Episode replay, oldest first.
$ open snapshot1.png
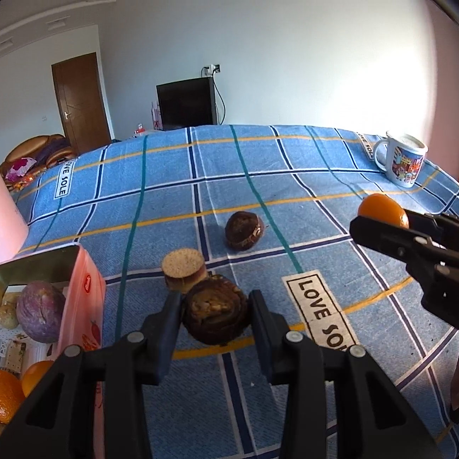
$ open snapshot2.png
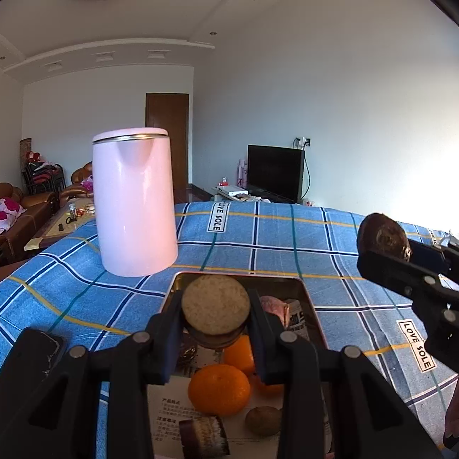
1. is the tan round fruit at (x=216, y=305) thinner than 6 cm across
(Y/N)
Y.
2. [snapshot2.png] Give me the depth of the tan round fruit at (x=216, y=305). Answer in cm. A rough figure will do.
10
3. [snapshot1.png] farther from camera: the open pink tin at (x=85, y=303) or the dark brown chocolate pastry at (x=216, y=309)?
open pink tin
